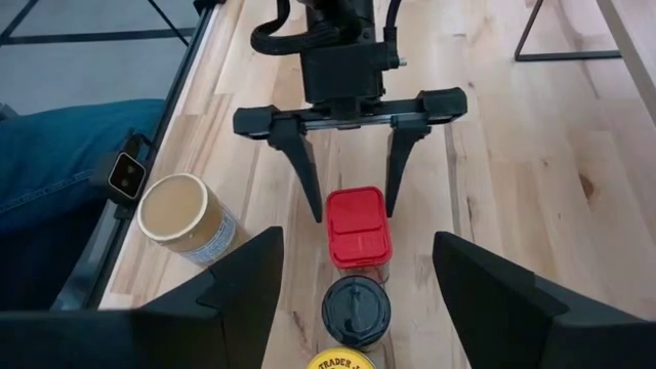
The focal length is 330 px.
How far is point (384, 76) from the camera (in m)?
0.446
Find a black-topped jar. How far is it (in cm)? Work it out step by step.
Position in the image: (356, 309)
Opposite edges: (323, 300), (389, 322)
Span in the image = sqrt((389 - 323)**2 + (322 - 300)**2) = 70 px
Physical span ~ 4.4 cm
Depth = focal length * physical span / span in the image = 330 * 4.4 / 70 = 20.7 cm
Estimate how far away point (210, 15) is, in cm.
56.6
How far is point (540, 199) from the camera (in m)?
0.338
